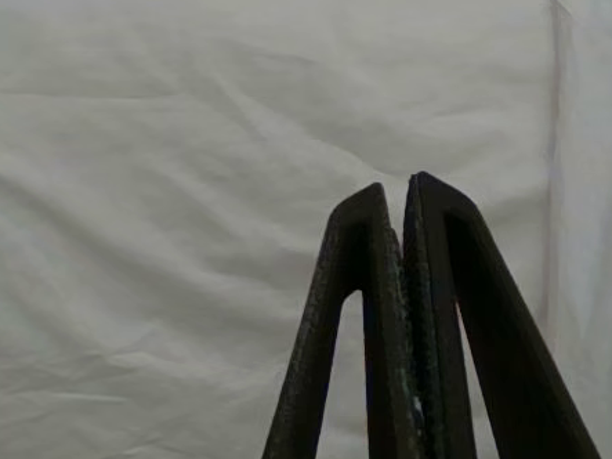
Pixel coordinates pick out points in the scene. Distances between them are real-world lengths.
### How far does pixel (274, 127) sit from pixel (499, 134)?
0.130 m.

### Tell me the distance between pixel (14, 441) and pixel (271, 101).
0.268 m.

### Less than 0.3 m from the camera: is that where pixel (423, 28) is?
No.

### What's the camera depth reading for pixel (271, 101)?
0.527 m.

